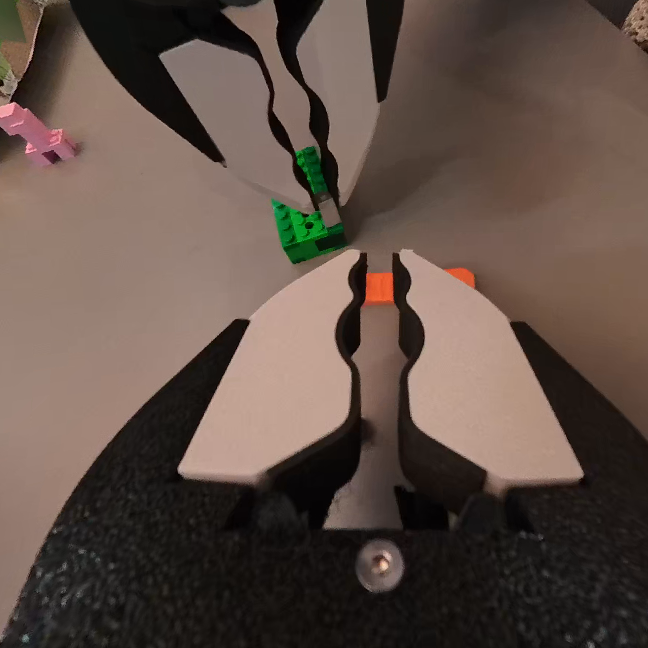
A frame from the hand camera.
Q1. Is point <639, 482> or is point <141, 289> the farther one from the camera?
A1. Point <141, 289>.

Q2. ok so point <41, 477> and point <80, 55>, which one is further away from the camera in this shot
A2. Point <80, 55>.

Q3. Tell me the distance from the camera to point <535, 421>.
A3. Approx. 6.9 centimetres.

